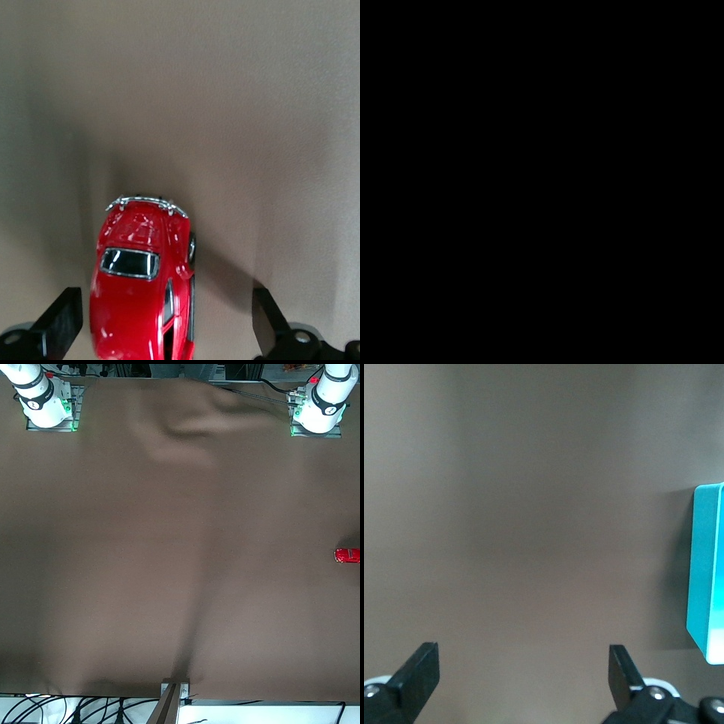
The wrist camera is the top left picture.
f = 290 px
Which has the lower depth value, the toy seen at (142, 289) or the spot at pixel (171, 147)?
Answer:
the toy seen at (142, 289)
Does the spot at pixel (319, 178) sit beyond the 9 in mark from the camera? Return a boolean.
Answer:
false
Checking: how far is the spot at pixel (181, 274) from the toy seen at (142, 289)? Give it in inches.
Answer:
approximately 0.8 in
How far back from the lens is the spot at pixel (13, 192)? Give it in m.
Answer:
approximately 0.173 m
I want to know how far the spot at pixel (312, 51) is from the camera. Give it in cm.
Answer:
approximately 11.9 cm
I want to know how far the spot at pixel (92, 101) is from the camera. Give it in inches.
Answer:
approximately 5.8 in
